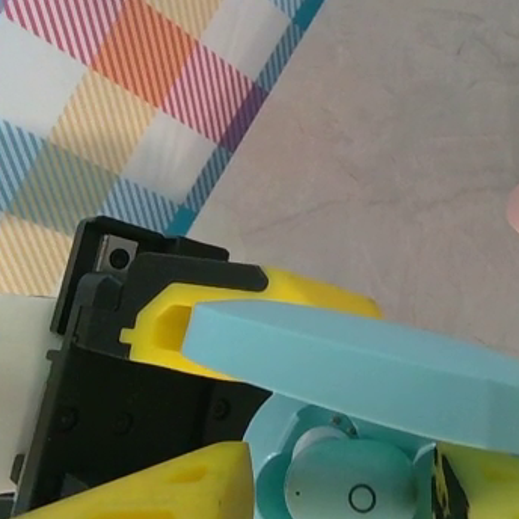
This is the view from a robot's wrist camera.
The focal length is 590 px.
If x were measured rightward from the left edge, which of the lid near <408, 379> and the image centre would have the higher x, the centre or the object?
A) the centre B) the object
B
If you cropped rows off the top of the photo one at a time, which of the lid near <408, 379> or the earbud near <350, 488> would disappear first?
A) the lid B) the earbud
A
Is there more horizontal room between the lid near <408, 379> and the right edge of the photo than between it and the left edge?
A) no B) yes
A
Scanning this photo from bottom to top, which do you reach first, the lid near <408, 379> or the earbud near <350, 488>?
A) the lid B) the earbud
B
